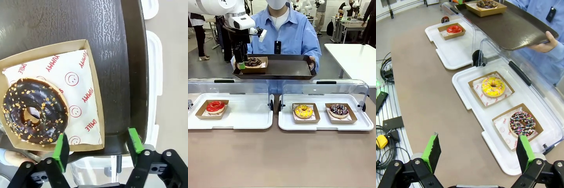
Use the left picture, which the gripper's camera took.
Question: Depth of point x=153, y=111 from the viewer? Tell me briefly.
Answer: Maybe 408 mm.

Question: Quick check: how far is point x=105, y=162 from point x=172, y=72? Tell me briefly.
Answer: 378 mm

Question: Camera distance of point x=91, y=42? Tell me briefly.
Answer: Close to 190 mm.

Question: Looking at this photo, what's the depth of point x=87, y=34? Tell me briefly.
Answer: It's about 188 mm away.

